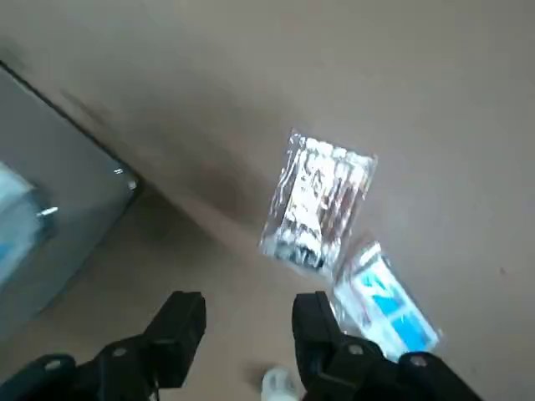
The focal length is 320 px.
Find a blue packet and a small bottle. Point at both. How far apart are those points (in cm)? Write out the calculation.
Blue packet: at (384, 305), depth ≈ 28.7 cm
Small bottle: at (278, 381), depth ≈ 29.5 cm
Offset across the image ≈ 11.9 cm
Depth offset = 29.5 − 28.7 = 0.8 cm
Total distance = √(offset across the image² + depth offset²) = √(11.9² + 0.8²) = 11.9 cm
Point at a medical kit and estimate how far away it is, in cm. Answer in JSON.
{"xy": [12, 227], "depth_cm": 15.5}
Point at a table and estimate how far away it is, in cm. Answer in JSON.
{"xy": [434, 100], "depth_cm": 25.5}
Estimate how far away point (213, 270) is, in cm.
28.3
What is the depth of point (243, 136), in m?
0.260
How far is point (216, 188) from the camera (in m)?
0.269
